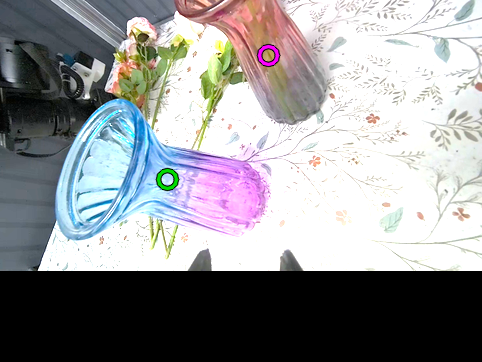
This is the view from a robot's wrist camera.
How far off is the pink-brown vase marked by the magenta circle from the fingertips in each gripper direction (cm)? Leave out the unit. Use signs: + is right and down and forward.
(+2.7, -6.3, +17.2)

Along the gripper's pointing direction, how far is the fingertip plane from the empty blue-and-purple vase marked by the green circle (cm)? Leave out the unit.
9.5

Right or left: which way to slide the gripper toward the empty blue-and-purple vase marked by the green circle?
left

